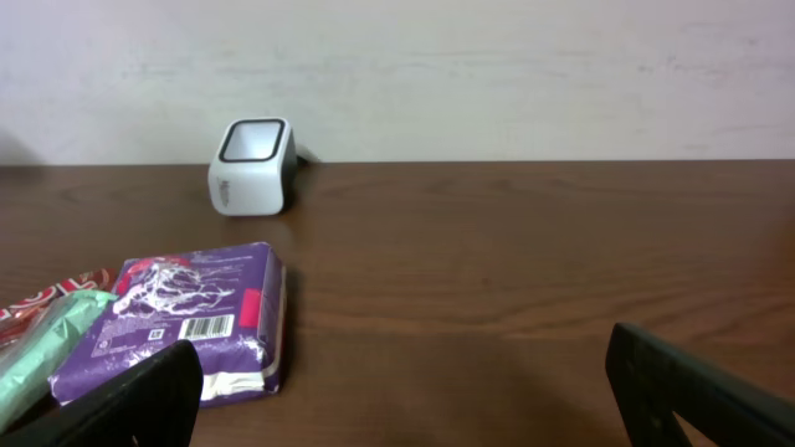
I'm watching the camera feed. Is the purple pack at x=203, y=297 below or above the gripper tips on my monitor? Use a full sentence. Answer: The purple pack at x=203, y=297 appears above the gripper tips in the image.
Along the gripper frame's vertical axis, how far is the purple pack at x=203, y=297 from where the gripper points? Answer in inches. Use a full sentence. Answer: In the tool frame, the vertical correction needed to align with the purple pack at x=203, y=297 is 3.7 in down.
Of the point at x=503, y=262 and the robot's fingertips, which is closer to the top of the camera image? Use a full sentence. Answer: The point at x=503, y=262 is closer to the top edge than the robot's fingertips.
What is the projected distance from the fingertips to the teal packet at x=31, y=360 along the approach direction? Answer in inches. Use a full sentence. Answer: Measured along the approach axis, the fingertips are short of the teal packet at x=31, y=360 by 5.3 in.
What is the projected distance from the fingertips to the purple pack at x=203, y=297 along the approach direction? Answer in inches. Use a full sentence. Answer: Measured along the approach axis, the fingertips are short of the purple pack at x=203, y=297 by 6.3 in.
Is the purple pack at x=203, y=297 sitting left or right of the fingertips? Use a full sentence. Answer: The purple pack at x=203, y=297 is positioned to the gripper's left.
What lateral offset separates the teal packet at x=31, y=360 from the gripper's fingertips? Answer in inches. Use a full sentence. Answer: Seen from the wrist camera, the teal packet at x=31, y=360 is offset from the fingertips by 9.7 in left.
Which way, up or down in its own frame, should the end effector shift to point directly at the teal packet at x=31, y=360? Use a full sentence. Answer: To aim directly at the teal packet at x=31, y=360, the end effector must shift, in its own frame, down.
